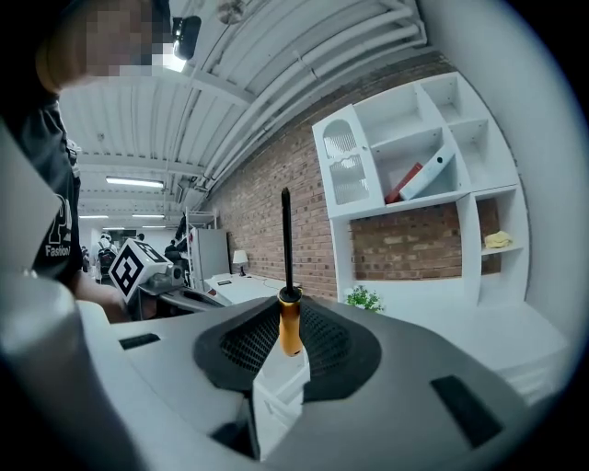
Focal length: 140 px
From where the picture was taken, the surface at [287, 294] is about 10.6 centimetres away.
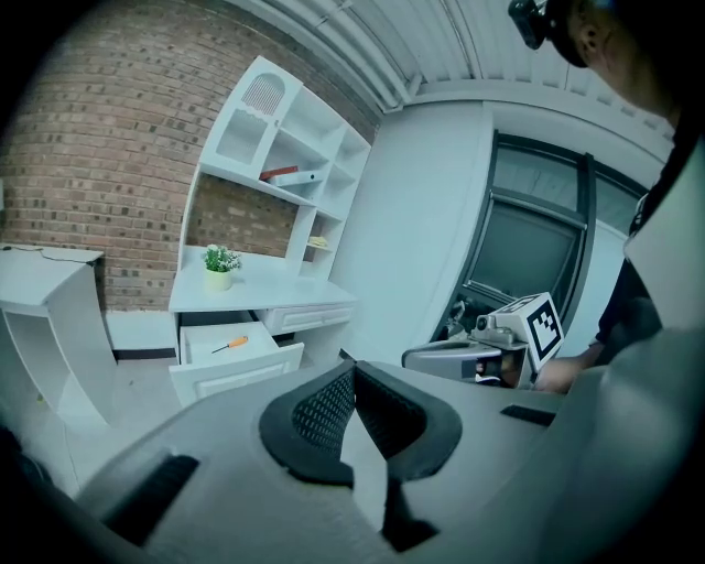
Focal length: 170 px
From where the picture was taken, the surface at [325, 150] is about 99.2 centimetres away.
